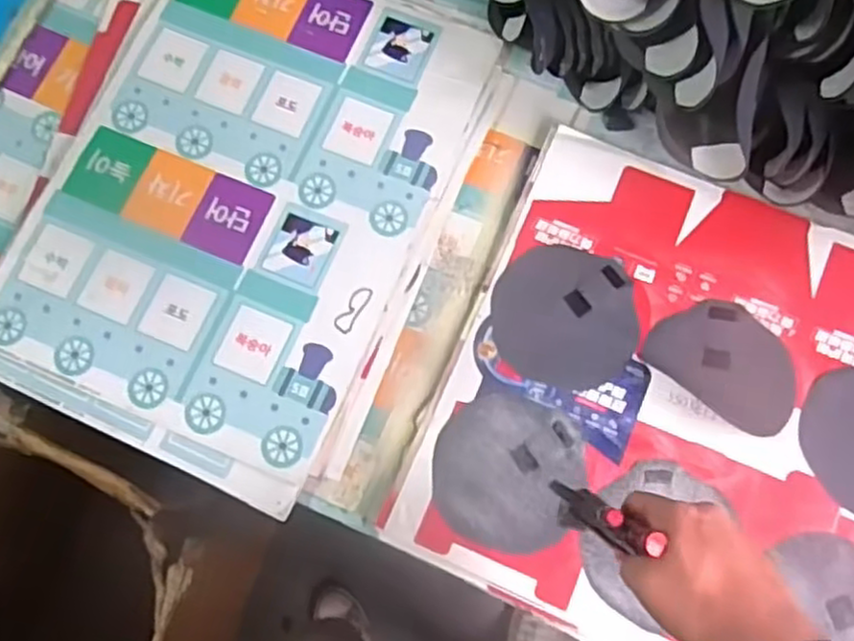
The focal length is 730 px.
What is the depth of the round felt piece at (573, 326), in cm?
73.0
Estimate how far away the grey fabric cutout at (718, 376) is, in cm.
71.4
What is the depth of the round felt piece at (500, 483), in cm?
69.5
